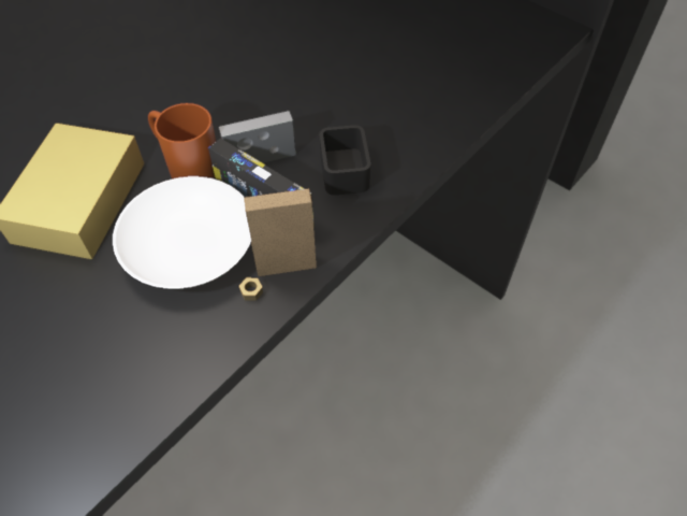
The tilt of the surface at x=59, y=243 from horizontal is 90°.
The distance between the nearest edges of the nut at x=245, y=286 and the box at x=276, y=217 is 0.01 metres.
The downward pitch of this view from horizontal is 55°.
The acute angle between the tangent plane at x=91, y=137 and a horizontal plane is 0°.
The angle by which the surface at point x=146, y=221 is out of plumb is 53°.
